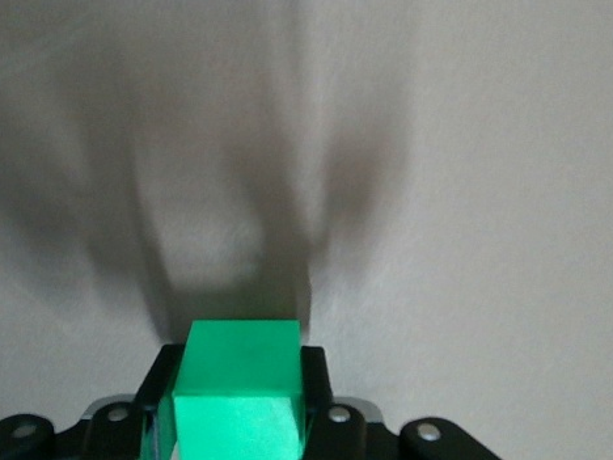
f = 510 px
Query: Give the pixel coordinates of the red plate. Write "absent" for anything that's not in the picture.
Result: absent
Query: Give the depth of the spot at (385, 368) relative to the camera. (Unit: centimeters)
Result: 18.2 cm or so.
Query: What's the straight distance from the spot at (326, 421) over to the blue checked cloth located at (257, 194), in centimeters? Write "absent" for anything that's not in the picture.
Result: absent
Query: Is a green cube visible? Reply YES or NO.
Result: YES.
